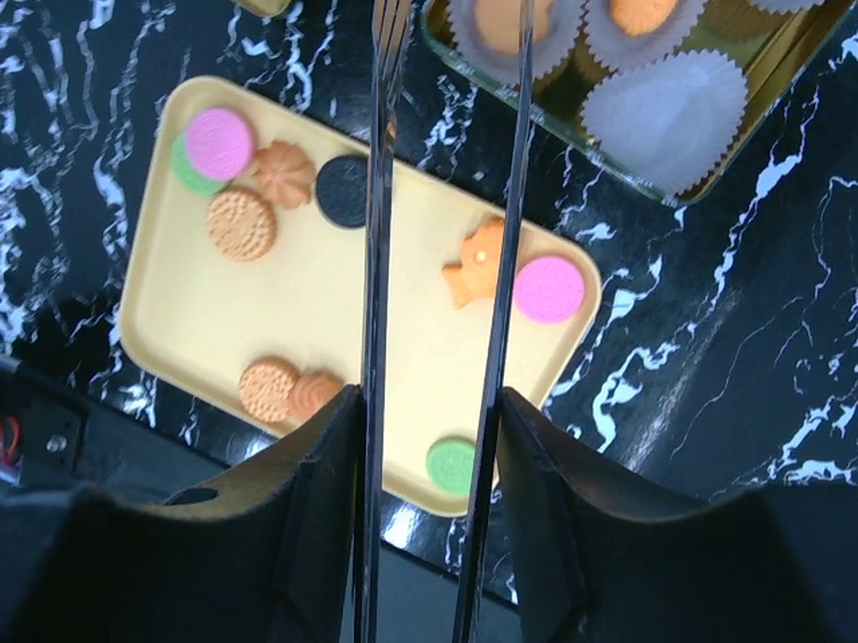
> To open up the sideways distance to the orange cookie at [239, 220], should the arm shift right or left as seen by the wrist camera?
right
> Bucketing x into two bins where bin 0 is the left half, which does the orange cookie fall in, column 0 or column 1?
column 0
